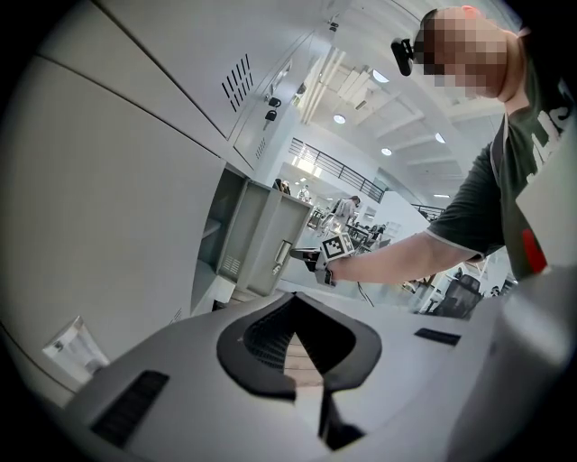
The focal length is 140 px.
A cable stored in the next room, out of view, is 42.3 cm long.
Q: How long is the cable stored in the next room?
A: The cable in the next room is 42.3 cm long.
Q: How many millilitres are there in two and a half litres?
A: There are 2,500 millilitres in two and a half litres.
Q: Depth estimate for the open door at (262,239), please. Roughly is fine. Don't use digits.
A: Five hundred forty-five millimetres
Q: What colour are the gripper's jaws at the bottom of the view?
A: Mostly black.
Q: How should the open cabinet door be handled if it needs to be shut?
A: Swing it gently on its hinges and make sure no hands or fingers are in the gap.
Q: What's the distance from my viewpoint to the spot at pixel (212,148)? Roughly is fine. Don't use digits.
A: One hundred sixty-one millimetres
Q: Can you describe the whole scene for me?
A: A tall bank of grey cabinets stands on the left, with one door open. On the right, a person in a dark short-sleeved shirt reaches toward the open door with a hand-held device. Behind them is a bright, high-ceilinged room with work equipment, a railing and another person.
